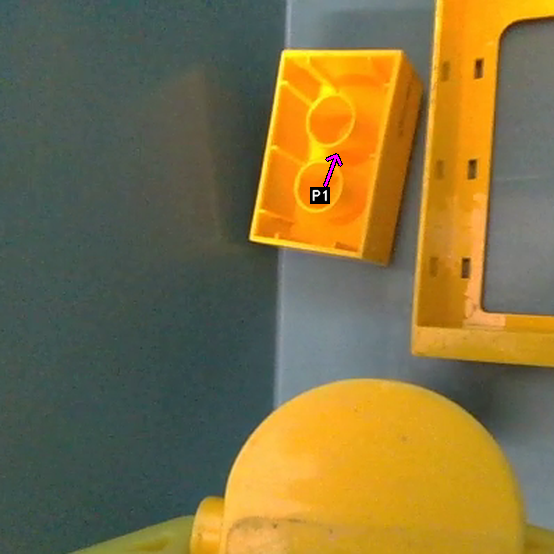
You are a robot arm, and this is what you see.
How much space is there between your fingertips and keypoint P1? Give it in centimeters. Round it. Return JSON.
{"answer_cm": 9}
